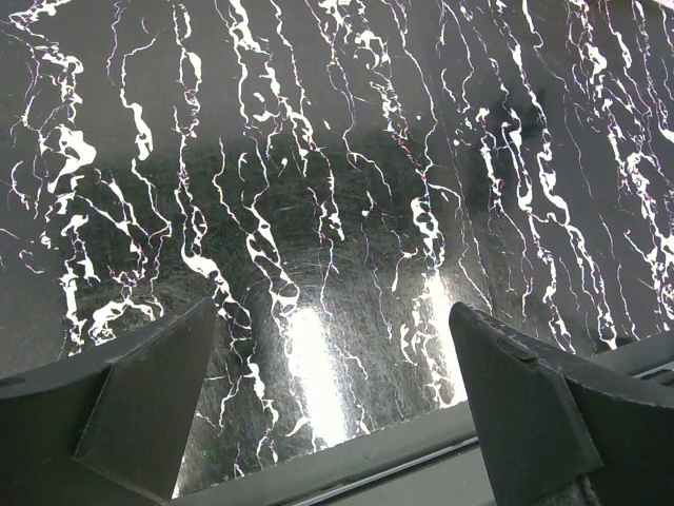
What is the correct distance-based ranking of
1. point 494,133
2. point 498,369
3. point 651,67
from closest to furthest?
point 498,369 → point 494,133 → point 651,67

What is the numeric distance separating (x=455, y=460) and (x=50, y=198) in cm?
41.3

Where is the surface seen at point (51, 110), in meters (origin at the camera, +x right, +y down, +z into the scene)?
(-0.239, -0.122, 0.337)

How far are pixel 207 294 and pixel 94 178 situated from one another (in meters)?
0.134

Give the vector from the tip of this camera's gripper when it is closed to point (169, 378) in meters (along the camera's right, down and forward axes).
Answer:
(-0.043, 0.013, -0.042)

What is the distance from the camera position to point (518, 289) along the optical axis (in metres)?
0.428

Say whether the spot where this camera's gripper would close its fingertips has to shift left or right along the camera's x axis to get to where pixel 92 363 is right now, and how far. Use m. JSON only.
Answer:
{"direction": "left", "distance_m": 0.049}

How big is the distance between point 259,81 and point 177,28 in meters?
0.088

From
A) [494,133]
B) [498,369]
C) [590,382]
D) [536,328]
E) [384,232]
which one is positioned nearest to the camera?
[590,382]

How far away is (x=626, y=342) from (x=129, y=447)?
1.708ft

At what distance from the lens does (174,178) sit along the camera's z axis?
0.354 m

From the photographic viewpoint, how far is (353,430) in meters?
0.357

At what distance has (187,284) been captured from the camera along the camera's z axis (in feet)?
1.121

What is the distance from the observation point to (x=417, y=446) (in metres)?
0.372

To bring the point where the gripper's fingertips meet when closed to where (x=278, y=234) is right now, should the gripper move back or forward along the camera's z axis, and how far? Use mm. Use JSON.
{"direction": "forward", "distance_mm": 221}

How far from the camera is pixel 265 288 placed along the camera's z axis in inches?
14.11

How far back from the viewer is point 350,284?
380mm

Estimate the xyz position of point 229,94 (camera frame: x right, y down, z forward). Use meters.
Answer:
(-0.102, -0.151, 0.381)

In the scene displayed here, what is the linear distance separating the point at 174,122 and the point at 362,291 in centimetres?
22.7

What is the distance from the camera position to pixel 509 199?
0.445m

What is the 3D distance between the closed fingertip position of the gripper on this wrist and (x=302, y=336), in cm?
21.8

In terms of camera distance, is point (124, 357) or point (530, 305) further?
point (530, 305)

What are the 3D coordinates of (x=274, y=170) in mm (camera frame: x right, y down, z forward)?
(-59, -80, 380)

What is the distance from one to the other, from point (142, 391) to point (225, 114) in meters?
0.332

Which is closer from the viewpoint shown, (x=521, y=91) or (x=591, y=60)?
(x=521, y=91)

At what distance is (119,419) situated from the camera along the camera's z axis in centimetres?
8.3

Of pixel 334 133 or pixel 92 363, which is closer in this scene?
pixel 92 363
